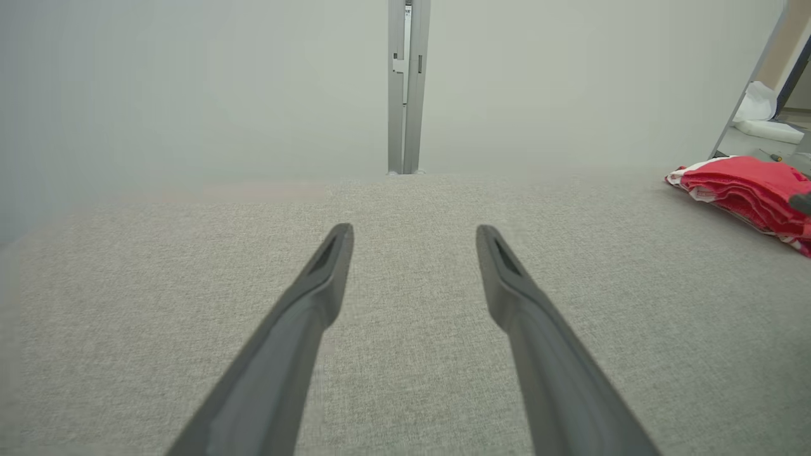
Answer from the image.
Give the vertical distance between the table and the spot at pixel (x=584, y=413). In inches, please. 5.2 inches
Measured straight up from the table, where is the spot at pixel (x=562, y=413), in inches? 5.1 inches
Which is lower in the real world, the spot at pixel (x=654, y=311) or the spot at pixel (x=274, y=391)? the spot at pixel (x=654, y=311)
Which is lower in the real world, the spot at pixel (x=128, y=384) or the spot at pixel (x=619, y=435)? the spot at pixel (x=128, y=384)
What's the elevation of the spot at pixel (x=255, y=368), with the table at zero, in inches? 5.3 inches
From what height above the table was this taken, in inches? 7.5 inches
